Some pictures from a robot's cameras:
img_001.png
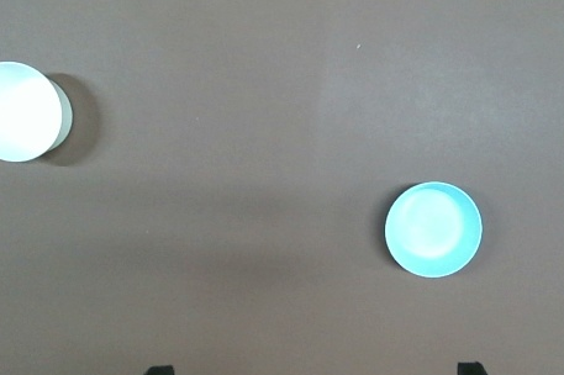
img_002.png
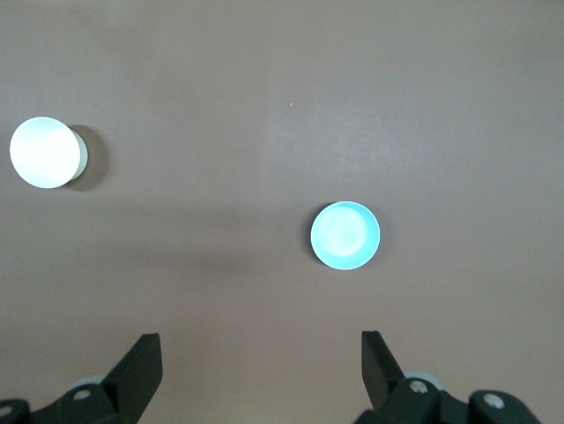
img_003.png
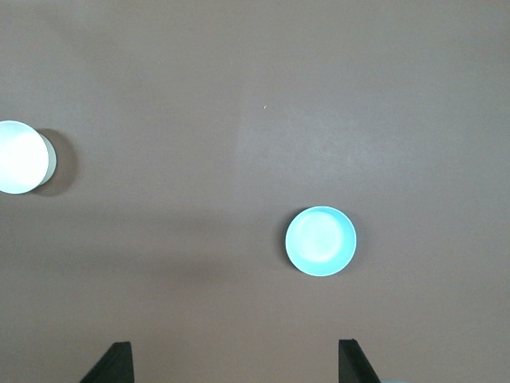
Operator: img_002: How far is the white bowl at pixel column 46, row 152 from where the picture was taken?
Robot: 59.8 centimetres.
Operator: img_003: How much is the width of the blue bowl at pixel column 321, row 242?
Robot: 12.2 centimetres.
